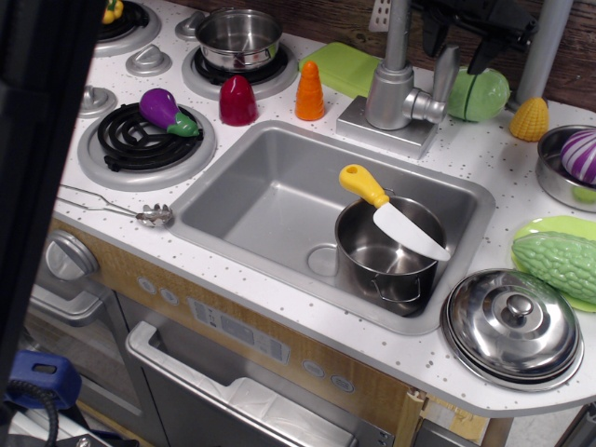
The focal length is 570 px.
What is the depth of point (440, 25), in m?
0.50
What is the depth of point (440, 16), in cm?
47.5
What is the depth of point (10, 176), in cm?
16.2
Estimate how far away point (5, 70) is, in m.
0.15
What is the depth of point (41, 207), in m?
0.17
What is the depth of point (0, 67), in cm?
15.5
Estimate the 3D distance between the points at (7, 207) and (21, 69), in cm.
4.1
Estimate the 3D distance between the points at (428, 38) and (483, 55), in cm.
5.0
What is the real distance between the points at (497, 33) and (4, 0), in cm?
40.4
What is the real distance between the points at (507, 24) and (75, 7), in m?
0.38
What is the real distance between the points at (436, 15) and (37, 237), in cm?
39.9
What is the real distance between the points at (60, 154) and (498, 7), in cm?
39.4
